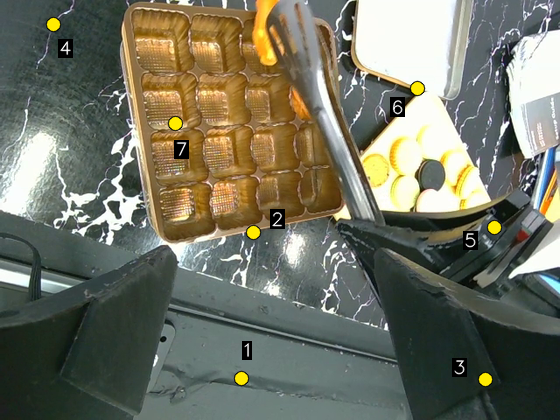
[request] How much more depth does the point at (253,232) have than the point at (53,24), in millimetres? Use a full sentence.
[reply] Behind the point at (53,24), at a greater camera distance, sits the point at (253,232), by 96 millimeters.
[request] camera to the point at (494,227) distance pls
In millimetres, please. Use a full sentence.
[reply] From where the picture was taken, the point at (494,227) is about 181 millimeters away.
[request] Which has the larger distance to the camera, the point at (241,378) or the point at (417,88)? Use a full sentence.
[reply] Of the two, the point at (241,378) and the point at (417,88), the farther is the point at (417,88).
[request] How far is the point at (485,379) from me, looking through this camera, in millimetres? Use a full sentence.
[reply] The camera's distance to the point at (485,379) comes out to 72 millimeters.
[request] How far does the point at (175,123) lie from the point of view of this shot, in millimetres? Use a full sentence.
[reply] The depth of the point at (175,123) is 303 millimeters.
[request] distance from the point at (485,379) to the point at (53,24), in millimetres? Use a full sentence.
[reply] Taking depth into account, the point at (485,379) and the point at (53,24) are 346 millimeters apart.
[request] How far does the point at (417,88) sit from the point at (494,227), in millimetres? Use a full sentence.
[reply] The segment joining the point at (494,227) and the point at (417,88) has a length of 308 millimeters.
